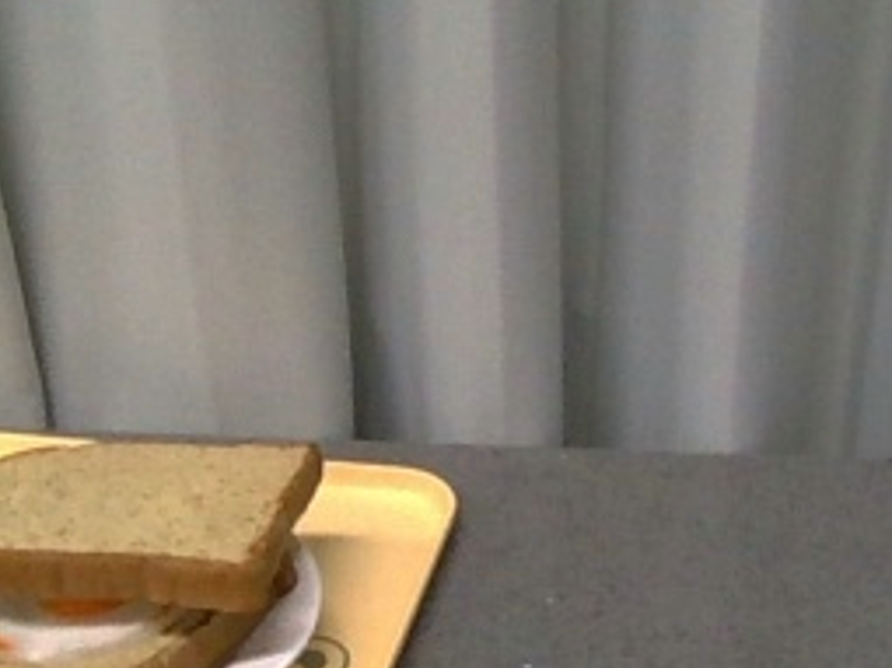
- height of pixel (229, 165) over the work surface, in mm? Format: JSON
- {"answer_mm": 155}
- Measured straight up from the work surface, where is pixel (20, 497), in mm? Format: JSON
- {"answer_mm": 72}
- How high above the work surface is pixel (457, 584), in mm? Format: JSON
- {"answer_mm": 0}
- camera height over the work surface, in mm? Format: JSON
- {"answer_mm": 347}
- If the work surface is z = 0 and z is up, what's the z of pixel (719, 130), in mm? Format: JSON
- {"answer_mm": 167}
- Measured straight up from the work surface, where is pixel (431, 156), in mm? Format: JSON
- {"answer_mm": 154}
